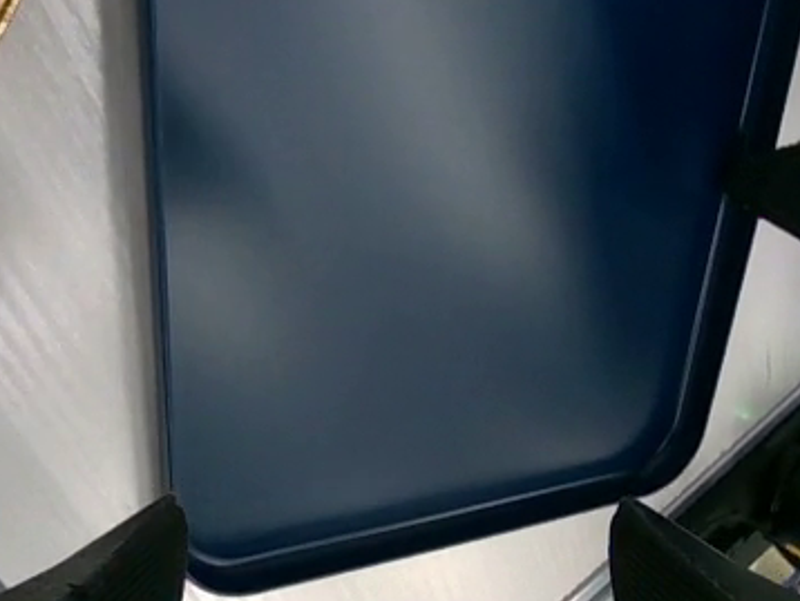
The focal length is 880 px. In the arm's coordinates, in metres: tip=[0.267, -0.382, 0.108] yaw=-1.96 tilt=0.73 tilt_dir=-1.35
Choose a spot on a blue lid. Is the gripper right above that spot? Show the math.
Blue lid: at (454, 97)
Where the gripper would land: (178, 338)
Offset right in the picture ≈ 0.081 m
Offset up in the picture ≈ 0.050 m
Picture right, in the arm's axes = (cos(yaw), sin(yaw)) = (cos(-1.96), sin(-1.96)) = (-0.379, -0.925)
Picture up, in the arm's axes = (-sin(yaw), cos(yaw)) = (0.925, -0.379)
Move = offset right × picture right + offset up × picture up = 0.081 × (-0.379, -0.925) + 0.050 × (0.925, -0.379) = (0.016, -0.094) m
Goal = tip + move = (0.267, -0.382) + (0.016, -0.094) = (0.283, -0.476) m
Length of the move = √(0.016² + (-0.094)²) = 0.095 m
Lined up (within 0.02 m)? 0.095 ≥ 0.02, so no
